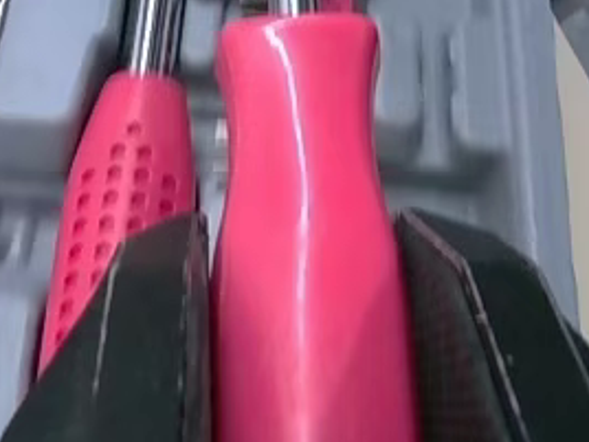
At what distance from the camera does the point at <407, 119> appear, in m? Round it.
It's about 0.15 metres away.
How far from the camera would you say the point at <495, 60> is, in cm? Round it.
I'd say 16 centimetres.
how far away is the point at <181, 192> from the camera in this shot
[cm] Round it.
It's roughly 13 centimetres from the lens.
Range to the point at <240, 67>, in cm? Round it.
10 centimetres from the camera.
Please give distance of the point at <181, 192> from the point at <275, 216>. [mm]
Around 50 millimetres.
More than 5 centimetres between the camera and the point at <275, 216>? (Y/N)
Y
